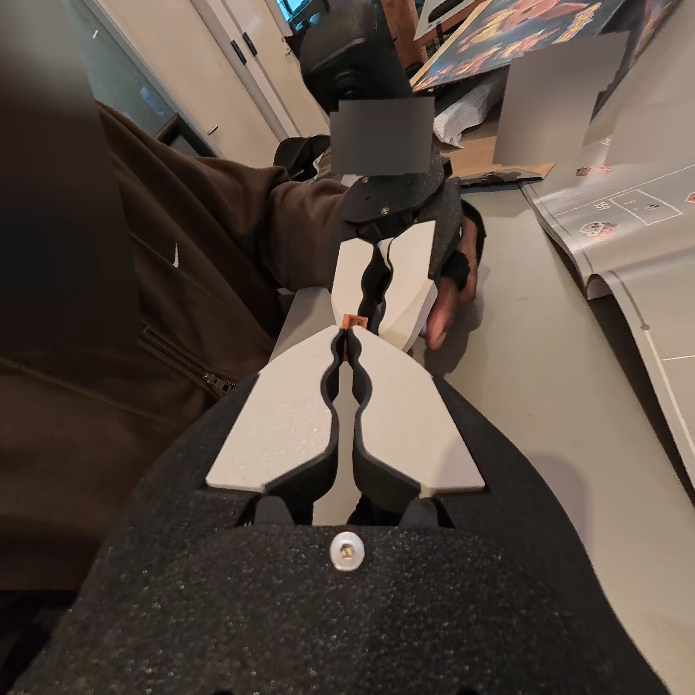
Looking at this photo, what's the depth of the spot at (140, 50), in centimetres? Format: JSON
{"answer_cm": 190.0}
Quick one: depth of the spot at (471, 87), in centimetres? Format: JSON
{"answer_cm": 39.3}
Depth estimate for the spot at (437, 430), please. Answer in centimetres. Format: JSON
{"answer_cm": 7.8}
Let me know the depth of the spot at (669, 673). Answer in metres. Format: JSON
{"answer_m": 0.116}
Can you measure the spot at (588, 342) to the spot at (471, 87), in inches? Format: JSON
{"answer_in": 15.7}
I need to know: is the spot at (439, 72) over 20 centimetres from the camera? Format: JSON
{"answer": true}
